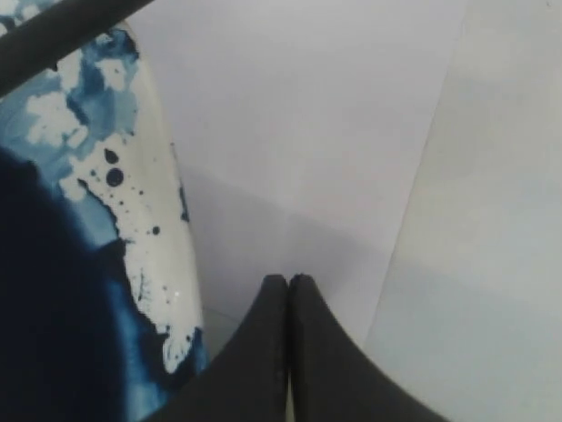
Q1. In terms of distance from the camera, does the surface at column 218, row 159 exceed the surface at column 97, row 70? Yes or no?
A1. yes

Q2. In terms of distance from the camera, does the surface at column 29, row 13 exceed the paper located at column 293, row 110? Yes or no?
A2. no

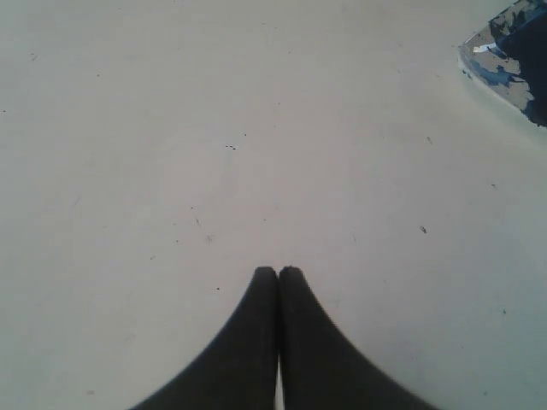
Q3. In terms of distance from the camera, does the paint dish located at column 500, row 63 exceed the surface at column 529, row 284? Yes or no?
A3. yes

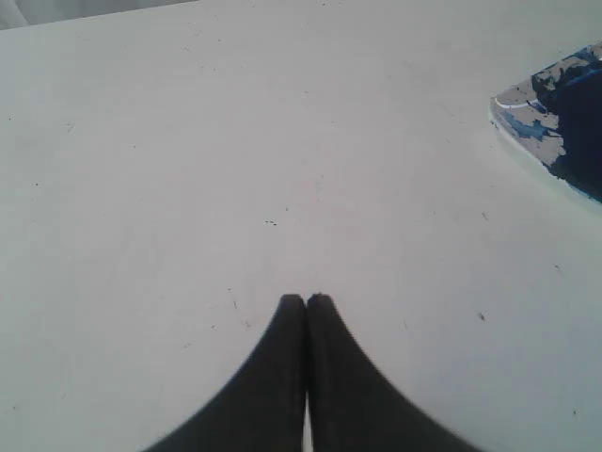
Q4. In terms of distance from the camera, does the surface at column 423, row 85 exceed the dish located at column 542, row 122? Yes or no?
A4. yes

